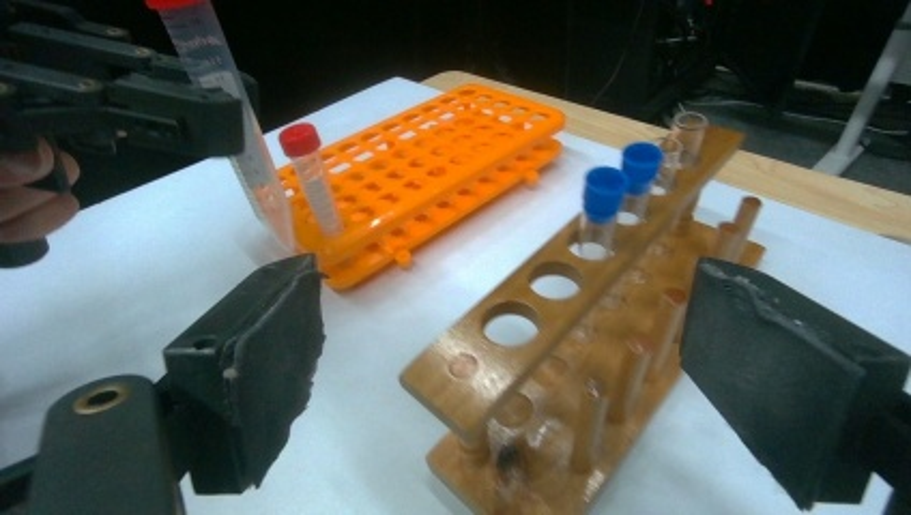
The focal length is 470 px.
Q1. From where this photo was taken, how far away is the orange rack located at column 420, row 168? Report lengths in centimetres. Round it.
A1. 35

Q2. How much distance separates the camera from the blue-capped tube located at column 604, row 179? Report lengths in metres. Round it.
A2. 0.18

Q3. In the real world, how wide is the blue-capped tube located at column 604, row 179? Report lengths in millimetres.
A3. 13

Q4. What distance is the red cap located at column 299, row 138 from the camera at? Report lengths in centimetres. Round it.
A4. 25

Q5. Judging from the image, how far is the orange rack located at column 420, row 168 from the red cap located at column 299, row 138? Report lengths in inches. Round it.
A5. 5

